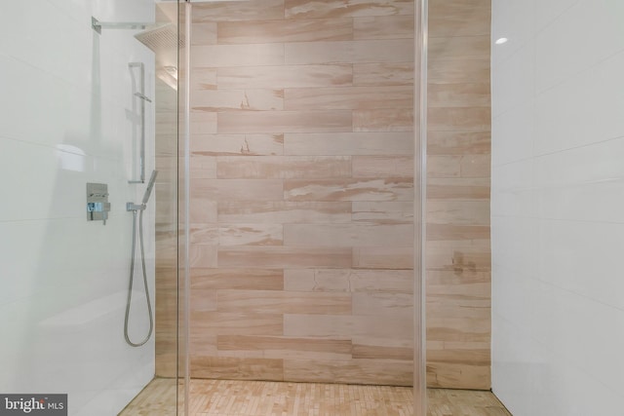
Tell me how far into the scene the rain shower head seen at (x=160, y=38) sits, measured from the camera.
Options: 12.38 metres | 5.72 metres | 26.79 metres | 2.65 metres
2.65 metres
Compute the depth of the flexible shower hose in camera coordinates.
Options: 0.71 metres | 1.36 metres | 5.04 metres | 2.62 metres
2.62 metres
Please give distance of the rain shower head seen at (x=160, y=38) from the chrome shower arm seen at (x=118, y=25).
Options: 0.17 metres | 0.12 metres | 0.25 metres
0.25 metres
